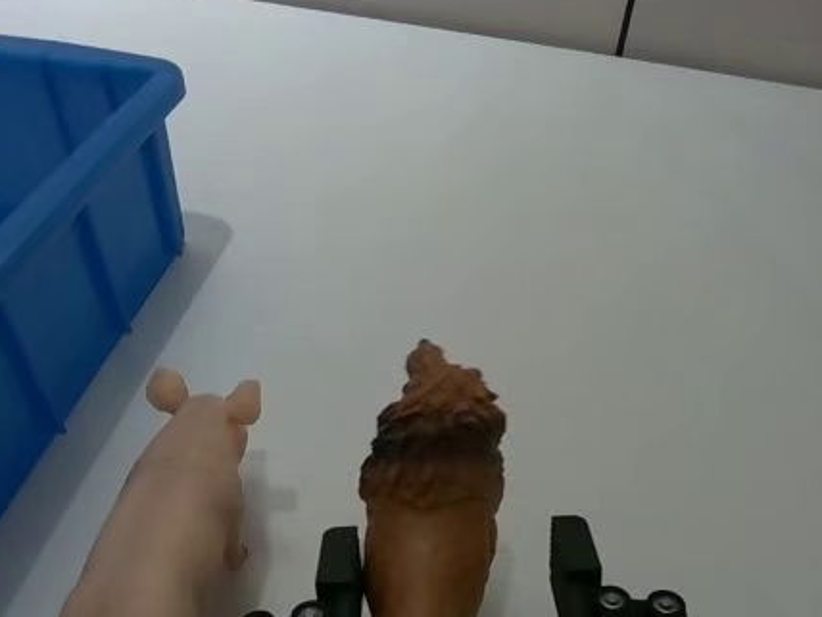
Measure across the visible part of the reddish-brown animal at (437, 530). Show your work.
True size ≈ 2.8 cm
Edges: (366, 528), (496, 532)
Size in pixels = √((496 - 366)² + (532 - 528)²) = 130 px
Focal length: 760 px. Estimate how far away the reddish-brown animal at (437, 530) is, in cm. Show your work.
Depth = focal length · true size / size in pixels = 760 · 2.8 / 130 = 16.4 cm
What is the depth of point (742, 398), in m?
0.263
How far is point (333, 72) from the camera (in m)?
0.420
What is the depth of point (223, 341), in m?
0.270
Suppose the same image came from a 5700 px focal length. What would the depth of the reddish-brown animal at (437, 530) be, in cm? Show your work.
Depth = focal length · true size / size in pixels = 5700 · 2.8 / 130 = 122.8 cm
